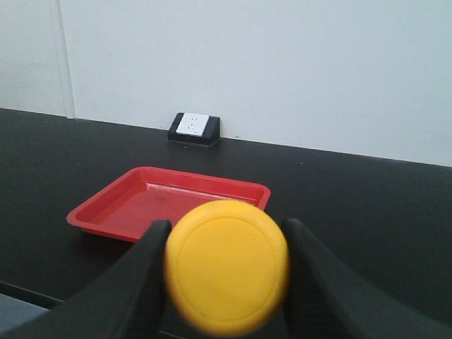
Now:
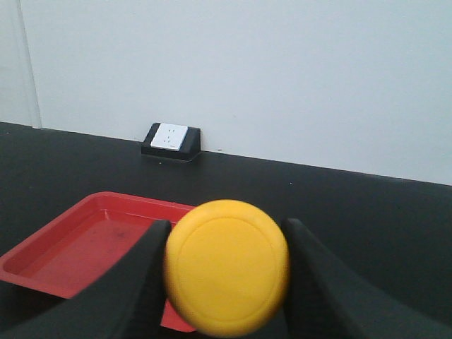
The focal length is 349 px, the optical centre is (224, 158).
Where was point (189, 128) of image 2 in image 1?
[210, 117]
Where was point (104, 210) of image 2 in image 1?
[145, 182]
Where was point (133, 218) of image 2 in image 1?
[170, 188]
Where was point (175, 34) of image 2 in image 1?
[199, 33]
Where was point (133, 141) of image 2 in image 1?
[158, 129]
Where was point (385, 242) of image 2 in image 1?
[383, 207]
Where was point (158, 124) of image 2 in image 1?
[182, 114]
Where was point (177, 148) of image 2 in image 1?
[200, 134]
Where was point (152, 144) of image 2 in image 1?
[177, 131]
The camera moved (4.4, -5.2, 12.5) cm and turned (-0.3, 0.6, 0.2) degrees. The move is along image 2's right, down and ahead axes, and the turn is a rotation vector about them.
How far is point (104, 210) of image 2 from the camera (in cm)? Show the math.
Match in image 1: (145, 182)
Lens distortion: small
With the camera's turn undone = (145, 182) rotated by (0.3, -0.6, -0.2) degrees = (141, 181)
Disparity in x = 141 − 104 = 37 px
Pixels from centre = 141 − 224 = -83 px
Depth = (focal length × move right − pixels from centre × move ahead) / disparity = (349 × 4.4 − (-83) × 12.5) / 37 = (1535.6 − (-1037.5)) / 37 = 2573.1 / 37 = 69.5 cm
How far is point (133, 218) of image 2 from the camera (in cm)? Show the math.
Match in image 1: (170, 188)
Lens distortion: small
With the camera's turn undone = (170, 188) rotated by (0.3, -0.6, -0.2) degrees = (166, 186)
Disparity in x = 166 − 133 = 33 px
Pixels from centre = 166 − 224 = -58 px
Depth = (focal length × move right − pixels from centre × move ahead) / disparity = (349 × 4.4 − (-58) × 12.5) / 33 = (1535.6 − (-725)) / 33 = 2260.6 / 33 = 68.5 cm
